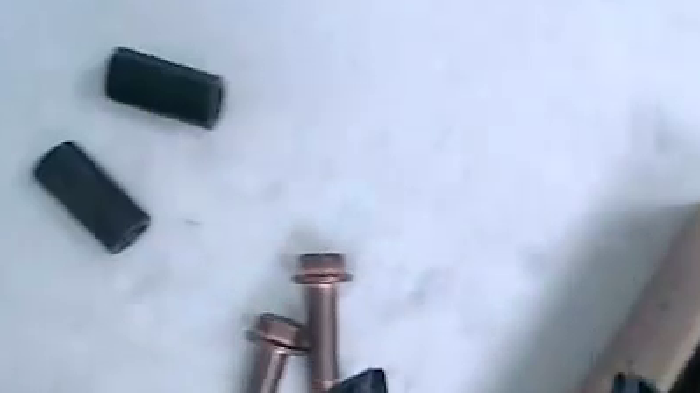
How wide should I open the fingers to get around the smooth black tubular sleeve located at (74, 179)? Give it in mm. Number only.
16

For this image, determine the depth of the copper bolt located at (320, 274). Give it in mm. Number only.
247

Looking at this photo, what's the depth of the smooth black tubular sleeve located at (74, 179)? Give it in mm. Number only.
238

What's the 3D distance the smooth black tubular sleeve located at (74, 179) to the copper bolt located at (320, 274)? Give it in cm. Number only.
7.8

